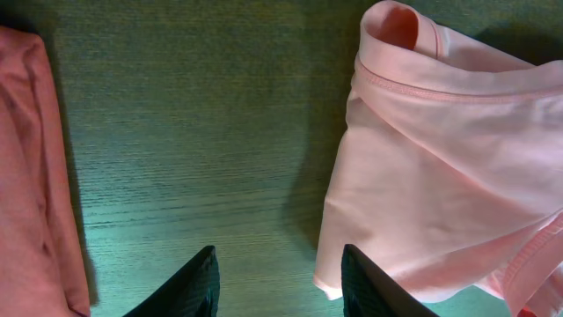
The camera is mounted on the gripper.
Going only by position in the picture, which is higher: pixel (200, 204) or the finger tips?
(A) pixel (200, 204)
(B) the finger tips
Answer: A
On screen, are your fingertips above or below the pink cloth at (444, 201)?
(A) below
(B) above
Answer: A
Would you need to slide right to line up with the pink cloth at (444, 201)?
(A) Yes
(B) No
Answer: A
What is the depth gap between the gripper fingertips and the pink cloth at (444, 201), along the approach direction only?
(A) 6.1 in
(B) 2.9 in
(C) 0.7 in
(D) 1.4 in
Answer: B
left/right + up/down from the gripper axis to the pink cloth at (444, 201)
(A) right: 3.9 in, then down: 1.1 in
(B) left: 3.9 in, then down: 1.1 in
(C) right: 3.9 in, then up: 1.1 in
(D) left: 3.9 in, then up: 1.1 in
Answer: A
